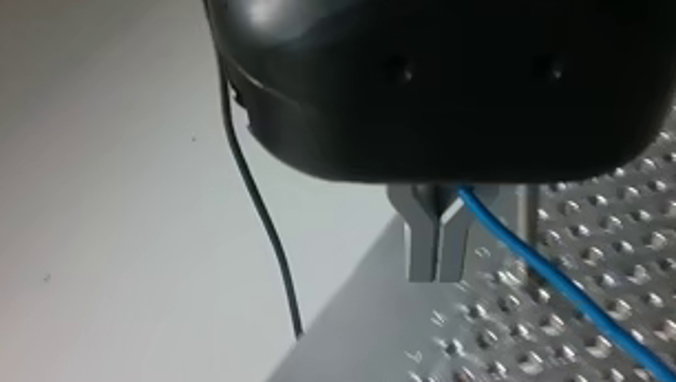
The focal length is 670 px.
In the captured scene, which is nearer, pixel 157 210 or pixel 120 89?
pixel 157 210

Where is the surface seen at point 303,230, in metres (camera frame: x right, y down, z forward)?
(-0.063, 0.073, 1.237)

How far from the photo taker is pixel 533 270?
0.954 feet

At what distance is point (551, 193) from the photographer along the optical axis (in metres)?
0.319

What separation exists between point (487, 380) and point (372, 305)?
6.2cm

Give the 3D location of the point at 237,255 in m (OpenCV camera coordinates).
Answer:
(-0.183, 0.117, 1.233)

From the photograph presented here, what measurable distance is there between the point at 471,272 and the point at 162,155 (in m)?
1.235

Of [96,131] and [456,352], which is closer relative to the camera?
[456,352]

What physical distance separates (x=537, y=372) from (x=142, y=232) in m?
1.149

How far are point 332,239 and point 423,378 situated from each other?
0.940m

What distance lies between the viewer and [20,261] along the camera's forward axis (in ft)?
4.391

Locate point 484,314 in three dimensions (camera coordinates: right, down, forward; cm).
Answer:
(6.3, 5.3, 28.4)

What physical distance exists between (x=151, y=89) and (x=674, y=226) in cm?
146.6

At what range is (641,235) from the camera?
11.50 inches

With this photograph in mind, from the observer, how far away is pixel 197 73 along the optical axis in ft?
5.302

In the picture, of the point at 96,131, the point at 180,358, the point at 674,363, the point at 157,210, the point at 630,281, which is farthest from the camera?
the point at 96,131

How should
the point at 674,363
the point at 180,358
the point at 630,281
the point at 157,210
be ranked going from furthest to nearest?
the point at 157,210
the point at 180,358
the point at 630,281
the point at 674,363

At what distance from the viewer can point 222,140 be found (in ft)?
4.740

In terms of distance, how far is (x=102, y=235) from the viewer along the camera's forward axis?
4.382 feet

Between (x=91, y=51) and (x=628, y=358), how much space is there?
173.3 centimetres

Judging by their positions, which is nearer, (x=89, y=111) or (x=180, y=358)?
(x=180, y=358)

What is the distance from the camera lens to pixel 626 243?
0.957 ft

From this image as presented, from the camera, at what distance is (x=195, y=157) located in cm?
142.6
